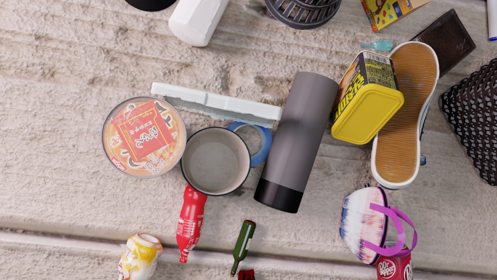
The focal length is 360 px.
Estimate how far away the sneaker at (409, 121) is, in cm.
68.3
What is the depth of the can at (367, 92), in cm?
62.2
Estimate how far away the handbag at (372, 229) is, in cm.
61.7
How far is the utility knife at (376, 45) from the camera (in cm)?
64.6
